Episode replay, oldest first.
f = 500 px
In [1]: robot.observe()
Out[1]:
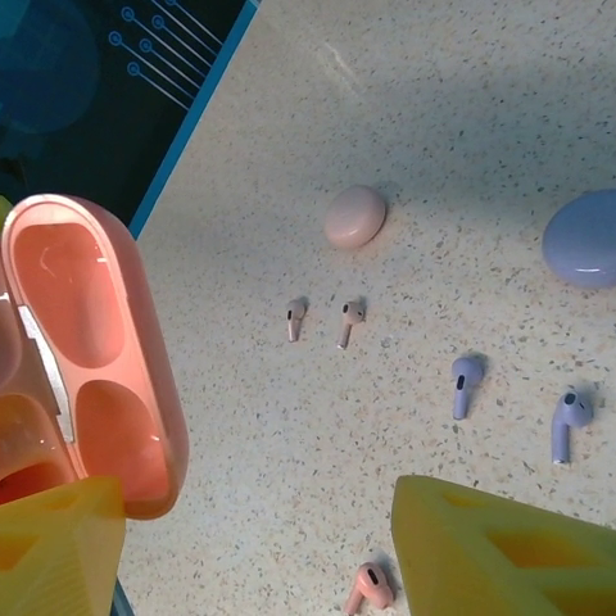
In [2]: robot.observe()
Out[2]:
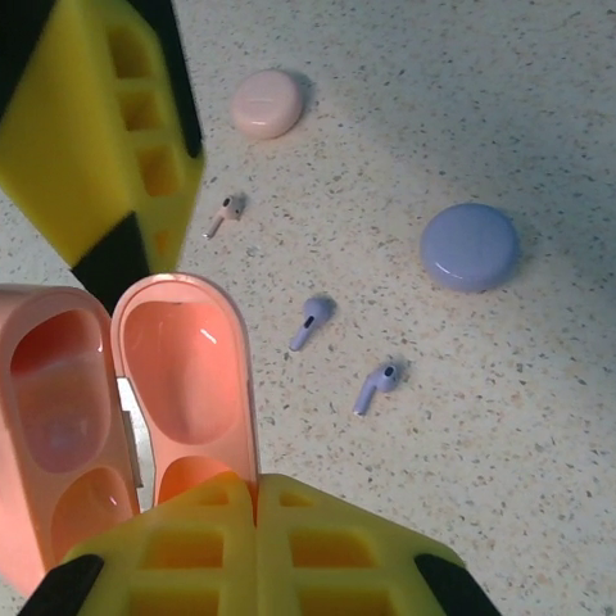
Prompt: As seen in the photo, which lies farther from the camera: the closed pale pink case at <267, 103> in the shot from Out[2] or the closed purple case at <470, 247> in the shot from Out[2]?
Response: The closed pale pink case is deeper.

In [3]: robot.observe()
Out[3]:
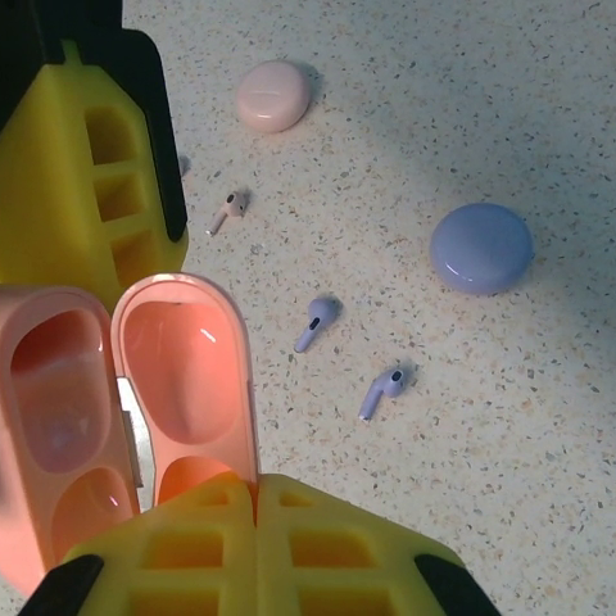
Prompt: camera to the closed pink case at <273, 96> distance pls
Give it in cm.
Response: Estimated at 31.8 cm.

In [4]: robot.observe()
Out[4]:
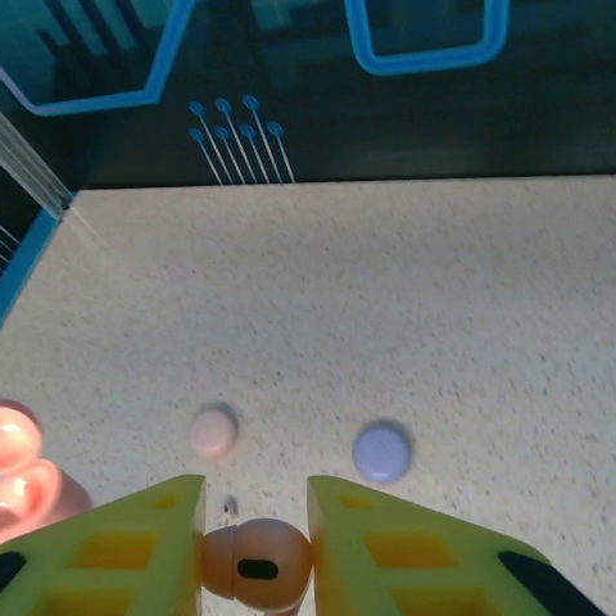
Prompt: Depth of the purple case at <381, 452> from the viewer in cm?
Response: Estimated at 42.9 cm.

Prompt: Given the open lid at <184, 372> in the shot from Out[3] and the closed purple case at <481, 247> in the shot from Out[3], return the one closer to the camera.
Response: It's the open lid.

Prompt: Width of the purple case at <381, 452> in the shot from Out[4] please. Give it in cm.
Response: My estimate is 4.8 cm.

